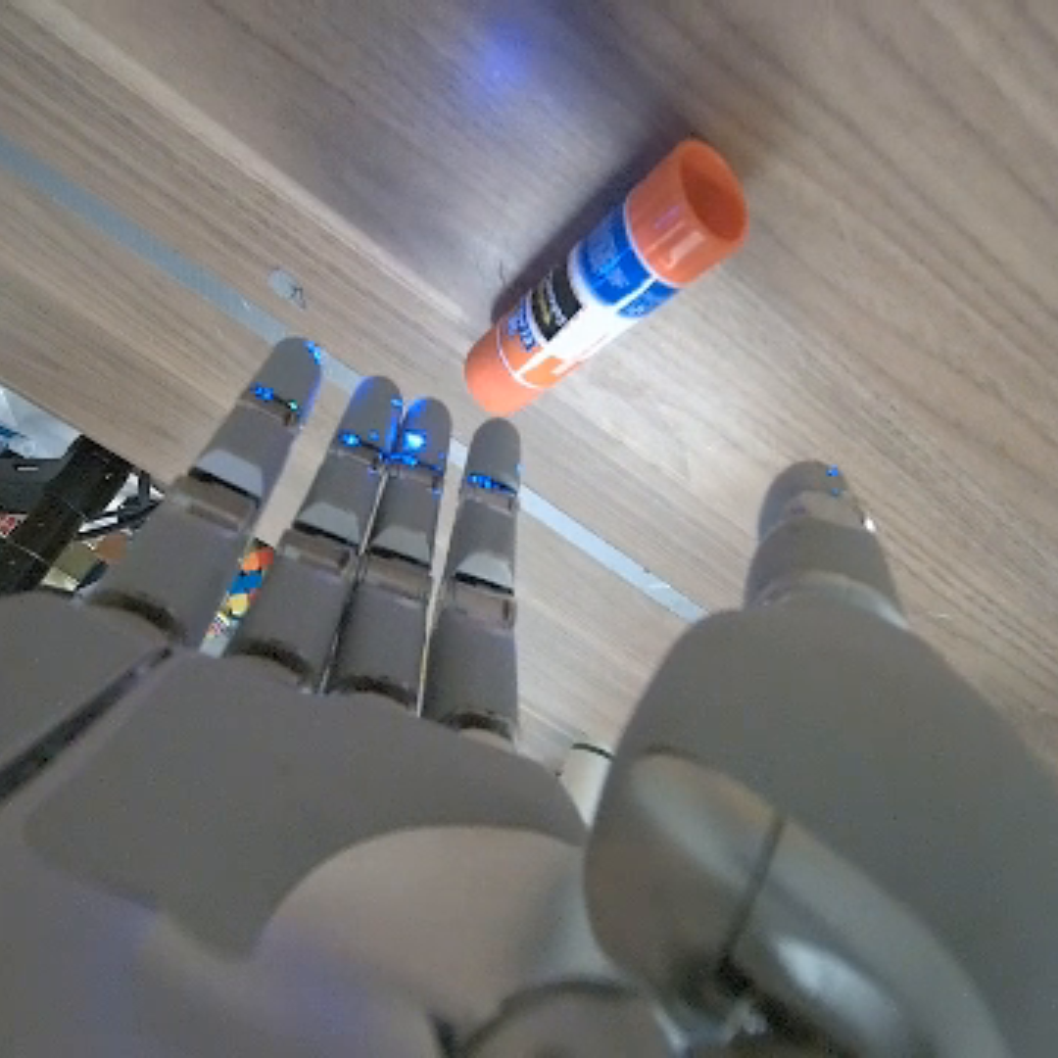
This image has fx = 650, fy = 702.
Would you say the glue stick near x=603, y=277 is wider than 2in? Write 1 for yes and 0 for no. 0
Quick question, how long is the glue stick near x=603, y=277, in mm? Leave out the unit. 104
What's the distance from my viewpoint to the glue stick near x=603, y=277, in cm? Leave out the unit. 17.6
